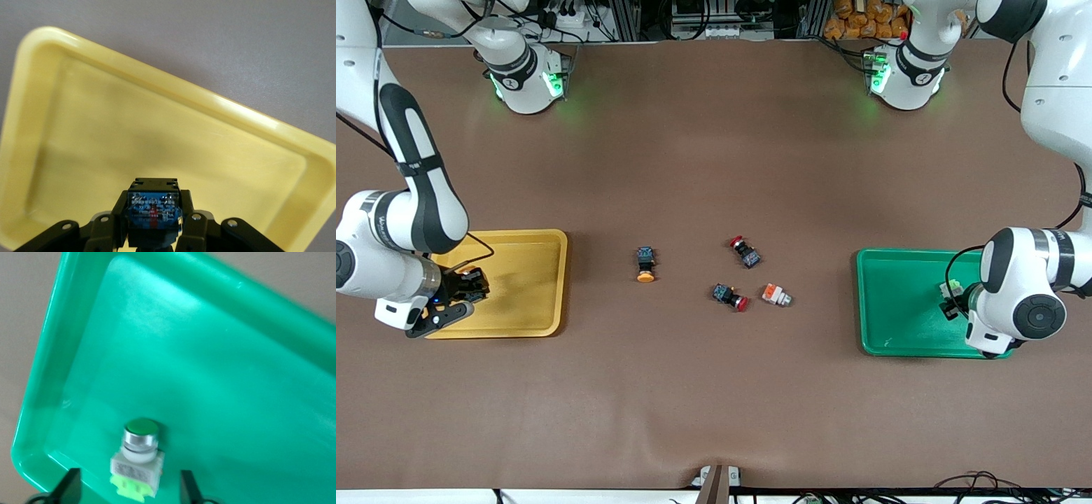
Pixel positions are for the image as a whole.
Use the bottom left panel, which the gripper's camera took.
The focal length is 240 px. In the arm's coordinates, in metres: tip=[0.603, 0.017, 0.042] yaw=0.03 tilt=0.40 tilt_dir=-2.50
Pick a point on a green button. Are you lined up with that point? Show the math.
Green button: at (137, 460)
Spot straight below the gripper: (140, 471)
Gap right in the image ~ -0.003 m
Gap up in the image ~ 0.008 m
Image right, in the arm's axes = (cos(yaw), sin(yaw)) = (cos(0.03), sin(0.03)) = (1.000, 0.030)
Image up, in the arm's axes = (-sin(yaw), cos(yaw)) = (-0.030, 1.000)
Move = gap right * image right + gap up * image up = -0.003 * (1.000, 0.030) + 0.008 * (-0.030, 1.000) = (-0.003, 0.008) m
Target = tip + move = (0.603, 0.017) + (-0.003, 0.008) = (0.600, 0.025) m
Length of the move = sqrt((-0.003)**2 + 0.008**2) = 0.009 m
Lined up (within 0.02 m)? 0.009 < 0.02, so yes
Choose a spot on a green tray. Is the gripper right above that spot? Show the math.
Green tray: at (222, 372)
Spot straight below the gripper: (140, 471)
Gap right in the image ~ 0.054 m
Gap up in the image ~ 0.076 m
Image right, in the arm's axes = (cos(yaw), sin(yaw)) = (cos(0.03), sin(0.03)) = (1.000, 0.030)
Image up, in the arm's axes = (-sin(yaw), cos(yaw)) = (-0.030, 1.000)
Move = gap right * image right + gap up * image up = 0.054 * (1.000, 0.030) + 0.076 * (-0.030, 1.000) = (0.052, 0.078) m
Target = tip + move = (0.603, 0.017) + (0.052, 0.078) = (0.655, 0.095) m
Length of the move = sqrt(0.052**2 + 0.078**2) = 0.094 m
Lined up (within 0.02 m)? 0.094 >= 0.02, so no
